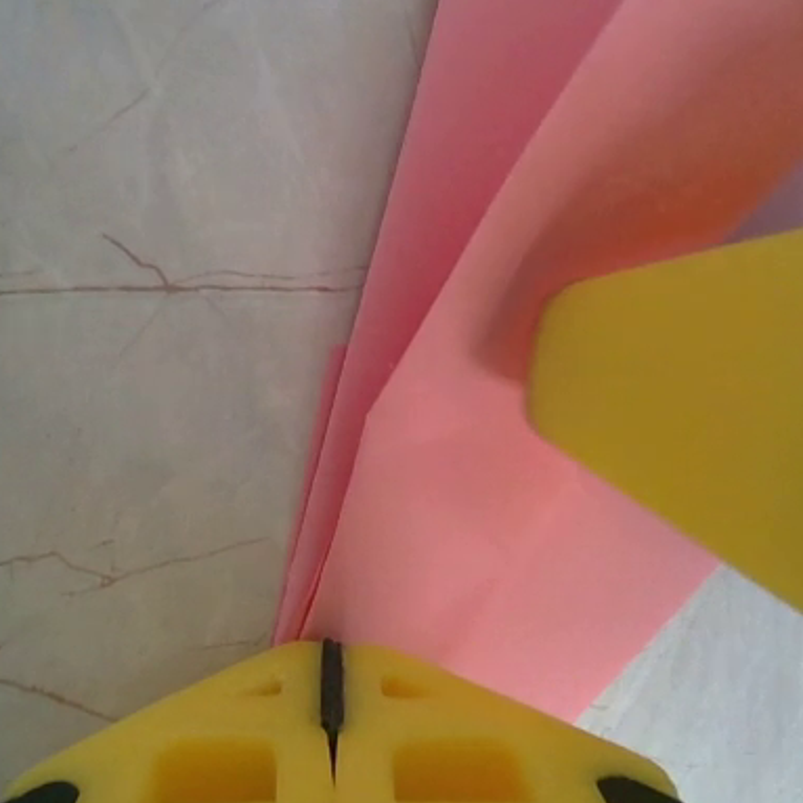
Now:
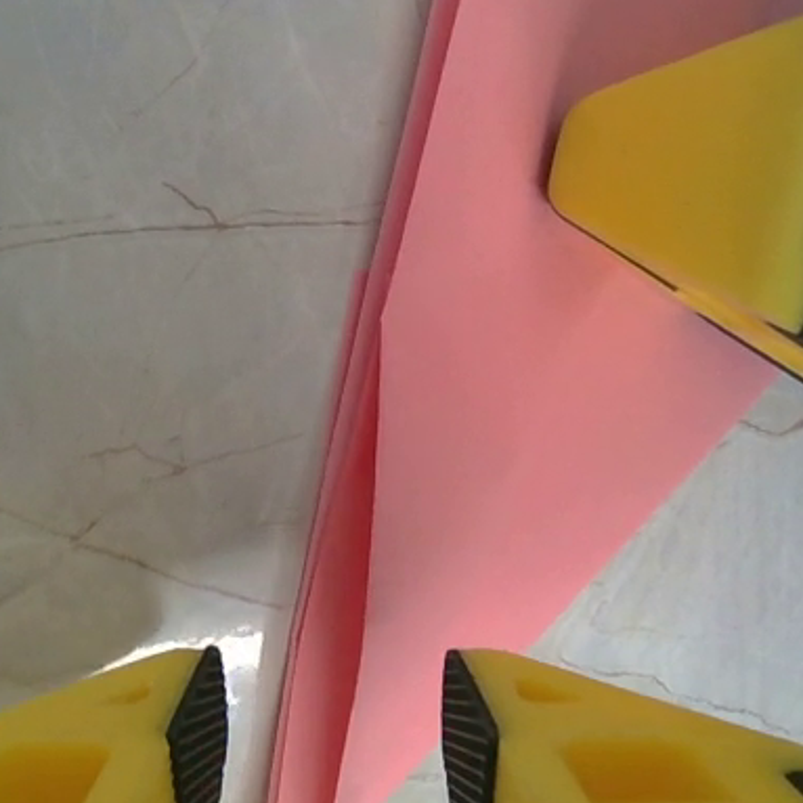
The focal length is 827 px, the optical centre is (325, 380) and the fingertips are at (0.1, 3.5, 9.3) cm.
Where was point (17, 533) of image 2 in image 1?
out of view
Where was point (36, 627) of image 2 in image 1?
out of view
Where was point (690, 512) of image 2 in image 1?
[702, 626]
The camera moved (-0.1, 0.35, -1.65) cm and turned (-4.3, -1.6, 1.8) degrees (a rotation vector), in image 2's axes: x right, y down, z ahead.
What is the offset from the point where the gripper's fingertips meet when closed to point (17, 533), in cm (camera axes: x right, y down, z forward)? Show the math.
Same point in image 1: out of view, so can't triangulate
Depth by eye ≈ 9.1 cm
Right of the camera = (x - centre x) * depth / focal length = (17 - 325) * 9.1 / 827 = -3.4 cm
Down from the camera = (y - centre y) * depth / focal length = (533 - 380) * 9.1 / 827 = 1.7 cm
From the fingertips = (right, down, depth) - fingertips = (-3.4, 1.7, 9.1) - (0.1, 3.5, 9.3) = (-3.5, -1.8, -0.2) cm
Between the fingers? maybe
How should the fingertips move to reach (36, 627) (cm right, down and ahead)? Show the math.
Same point in image 1: out of view, so can't triangulate
Depth by eye ≈ 9.5 cm
Right of the camera = (x - centre x) * depth / focal length = (36 - 325) * 9.5 / 827 = -3.3 cm
Down from the camera = (y - centre y) * depth / focal length = (627 - 380) * 9.5 / 827 = 2.8 cm
From the fingertips = (right, down, depth) - fingertips = (-3.3, 2.8, 9.5) - (0.1, 3.5, 9.3) = (-3.4, -0.7, 0.2) cm
Between the fingers? maybe
